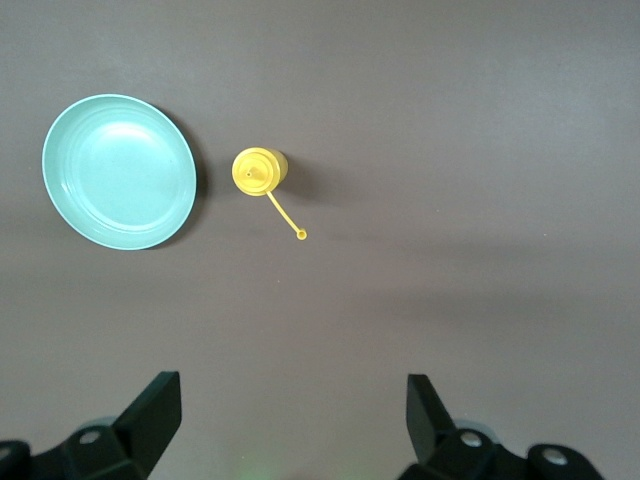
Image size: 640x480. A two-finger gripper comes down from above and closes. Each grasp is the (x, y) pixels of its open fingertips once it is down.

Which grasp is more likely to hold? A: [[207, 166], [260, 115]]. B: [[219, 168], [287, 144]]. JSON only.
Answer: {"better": "B", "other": "misses"}

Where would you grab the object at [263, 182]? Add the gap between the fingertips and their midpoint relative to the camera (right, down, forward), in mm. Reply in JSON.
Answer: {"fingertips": [[245, 199], [255, 137]], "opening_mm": 64, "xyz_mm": [-74, -75, 398]}

